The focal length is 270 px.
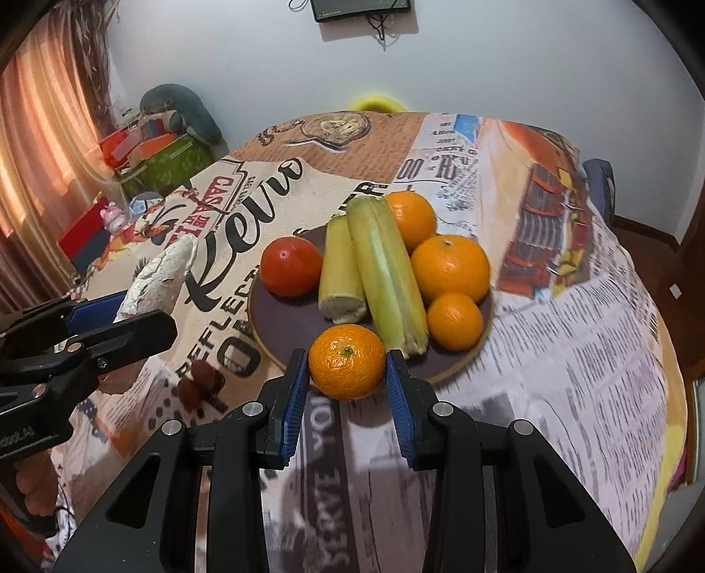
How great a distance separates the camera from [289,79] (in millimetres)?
976

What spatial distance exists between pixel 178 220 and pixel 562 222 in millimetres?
508

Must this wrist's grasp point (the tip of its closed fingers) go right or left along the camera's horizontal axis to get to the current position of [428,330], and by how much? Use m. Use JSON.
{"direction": "right", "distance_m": 0.050}

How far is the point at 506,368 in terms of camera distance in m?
0.159

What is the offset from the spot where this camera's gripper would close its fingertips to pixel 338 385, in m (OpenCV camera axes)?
(-0.003, 0.000, -0.026)

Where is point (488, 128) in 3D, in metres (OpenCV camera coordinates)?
(0.244, -0.277, 0.355)

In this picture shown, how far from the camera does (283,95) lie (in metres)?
1.044

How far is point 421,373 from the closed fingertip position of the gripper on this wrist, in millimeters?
53

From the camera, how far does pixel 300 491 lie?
12.8 centimetres

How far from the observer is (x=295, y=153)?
1.291 feet

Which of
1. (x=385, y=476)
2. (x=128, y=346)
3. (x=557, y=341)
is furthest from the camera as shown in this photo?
(x=557, y=341)

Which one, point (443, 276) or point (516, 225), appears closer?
point (443, 276)

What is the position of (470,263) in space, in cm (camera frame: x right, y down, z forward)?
(8.8, -2.0, 17.5)

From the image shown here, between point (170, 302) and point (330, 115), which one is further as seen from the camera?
point (330, 115)

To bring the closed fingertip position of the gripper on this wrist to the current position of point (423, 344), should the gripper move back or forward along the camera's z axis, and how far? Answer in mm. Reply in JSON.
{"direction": "forward", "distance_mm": 23}

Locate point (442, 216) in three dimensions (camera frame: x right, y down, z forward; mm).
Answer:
(108, -84, 279)

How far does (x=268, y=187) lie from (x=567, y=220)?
38.7 cm

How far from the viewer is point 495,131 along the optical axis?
0.347 metres

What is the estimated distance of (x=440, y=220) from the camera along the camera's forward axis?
0.905 feet

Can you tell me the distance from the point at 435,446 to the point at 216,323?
214mm

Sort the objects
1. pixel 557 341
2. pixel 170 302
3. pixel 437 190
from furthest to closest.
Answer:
pixel 437 190, pixel 557 341, pixel 170 302

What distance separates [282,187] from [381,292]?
0.256 meters

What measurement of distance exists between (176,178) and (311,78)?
0.850m

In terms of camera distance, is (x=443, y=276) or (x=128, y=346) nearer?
(x=128, y=346)

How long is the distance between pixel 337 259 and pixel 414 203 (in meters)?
0.080

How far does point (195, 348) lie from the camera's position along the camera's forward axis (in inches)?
8.38

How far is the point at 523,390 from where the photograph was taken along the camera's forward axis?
14.5 centimetres
